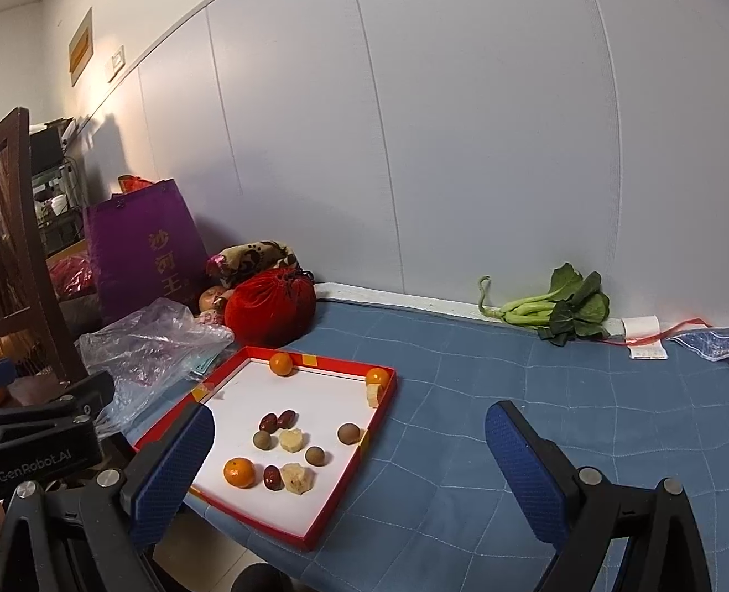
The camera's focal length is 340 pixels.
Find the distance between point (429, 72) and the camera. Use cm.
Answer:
44.6 centimetres.
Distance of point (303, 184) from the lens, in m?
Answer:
0.662 metres.
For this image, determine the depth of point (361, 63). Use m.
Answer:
0.485 metres.
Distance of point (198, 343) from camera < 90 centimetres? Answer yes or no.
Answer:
Yes.
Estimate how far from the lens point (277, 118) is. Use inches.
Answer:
24.1 inches.
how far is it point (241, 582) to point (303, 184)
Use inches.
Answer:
30.8 inches.
